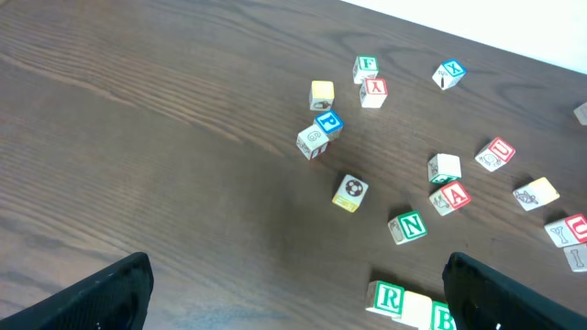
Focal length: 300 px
How far forward along the gripper's pointing direction does the pale block at (351,192) sit relative to the gripper's fingertips (inches)? Roughly is fine. Spell it out.
=> Nine inches
how far do I still have to push forward to be even with the plain-sided block at (537,193)
Measure in inches. Roughly is fine. Spell it out.
=> Ten inches
Gripper needs to go left or right to reach the plain-sided block at (537,193)?
=> Right
